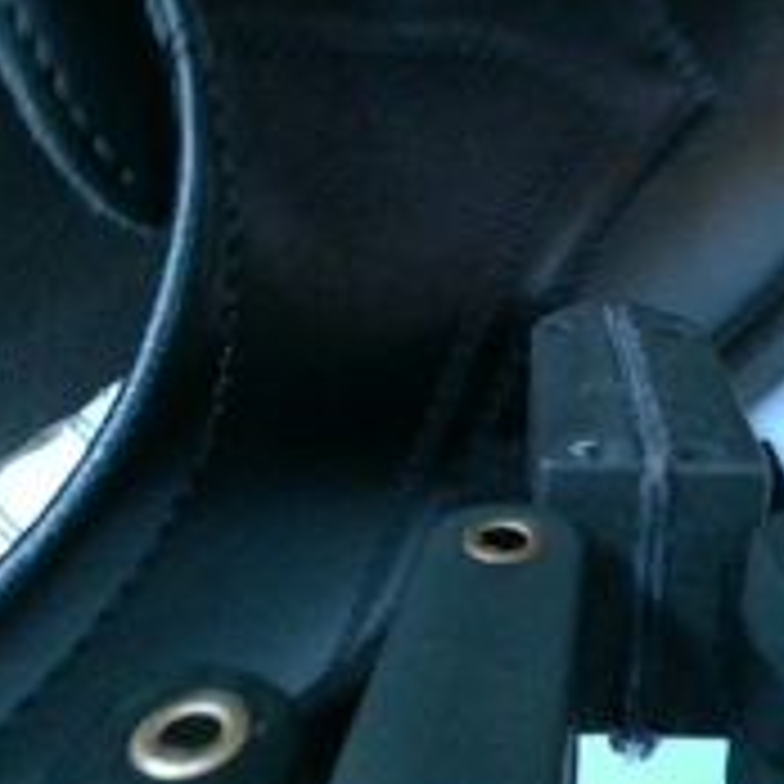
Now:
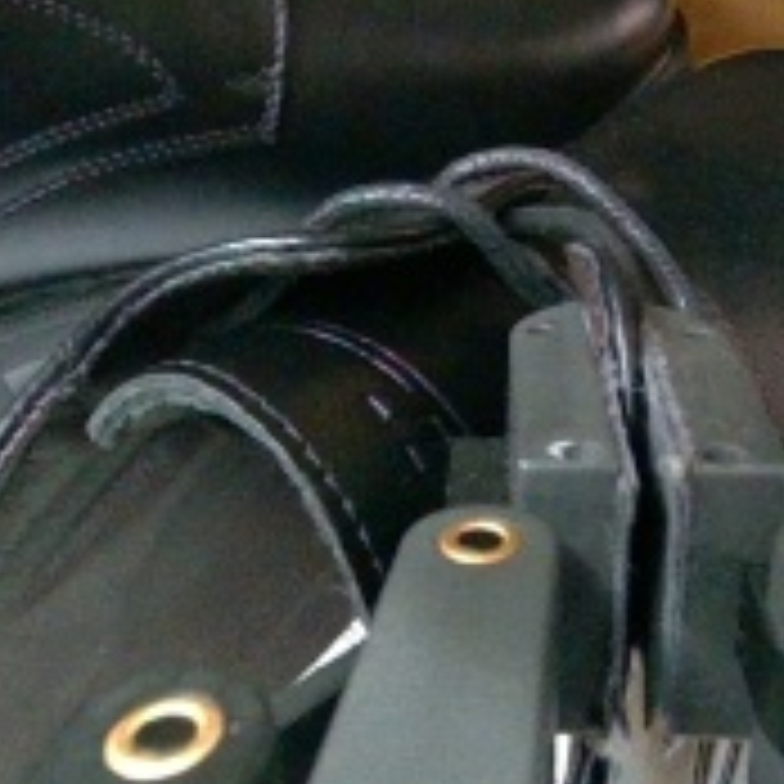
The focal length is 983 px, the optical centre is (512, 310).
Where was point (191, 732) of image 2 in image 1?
on the gripper
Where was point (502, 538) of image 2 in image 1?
on the gripper
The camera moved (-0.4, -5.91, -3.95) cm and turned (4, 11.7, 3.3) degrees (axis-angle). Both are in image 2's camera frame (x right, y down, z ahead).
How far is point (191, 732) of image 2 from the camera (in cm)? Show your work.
In image 1: it moves with the camera, so can't triangulate
Depth ≈ 5.6 cm
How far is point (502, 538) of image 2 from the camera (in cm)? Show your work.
In image 1: it moves with the camera, so can't triangulate
Depth ≈ 7.0 cm
